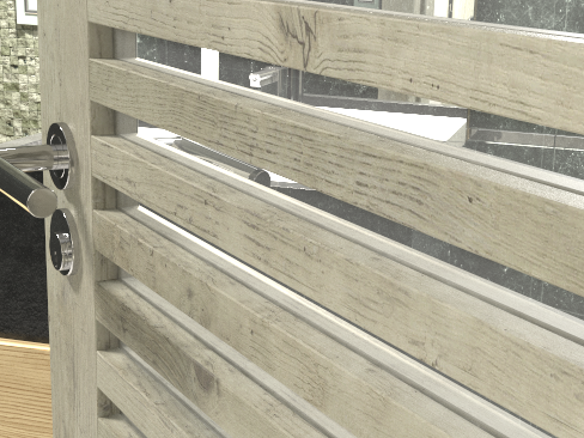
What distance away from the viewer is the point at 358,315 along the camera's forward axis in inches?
22.5

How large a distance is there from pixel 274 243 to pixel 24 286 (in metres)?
1.31

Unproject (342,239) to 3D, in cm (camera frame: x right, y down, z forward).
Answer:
(3, 1, 61)

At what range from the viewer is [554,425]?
0.44 metres

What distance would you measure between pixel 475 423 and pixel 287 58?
24 centimetres

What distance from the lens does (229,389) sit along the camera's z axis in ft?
2.39

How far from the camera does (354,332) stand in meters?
0.62

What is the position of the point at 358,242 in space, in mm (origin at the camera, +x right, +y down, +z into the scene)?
(39, 14, 602)

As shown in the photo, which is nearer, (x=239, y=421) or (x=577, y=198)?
(x=577, y=198)

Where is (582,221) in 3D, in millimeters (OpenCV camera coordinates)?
(117, 1, 412)

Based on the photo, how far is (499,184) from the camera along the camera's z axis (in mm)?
457

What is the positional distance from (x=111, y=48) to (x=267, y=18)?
0.32 metres

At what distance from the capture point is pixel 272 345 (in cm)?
66

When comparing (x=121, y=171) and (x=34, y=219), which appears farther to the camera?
(x=34, y=219)

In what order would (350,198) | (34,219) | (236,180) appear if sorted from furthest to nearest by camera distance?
(34,219), (236,180), (350,198)

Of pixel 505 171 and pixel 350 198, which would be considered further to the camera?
pixel 350 198

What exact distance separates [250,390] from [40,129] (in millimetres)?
1888

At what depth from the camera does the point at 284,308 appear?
69cm

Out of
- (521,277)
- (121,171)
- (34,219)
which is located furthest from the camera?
(34,219)

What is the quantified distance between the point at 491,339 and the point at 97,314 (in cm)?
55

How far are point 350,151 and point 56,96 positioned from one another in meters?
0.50

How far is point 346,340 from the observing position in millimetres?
624

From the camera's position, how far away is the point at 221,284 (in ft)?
2.42
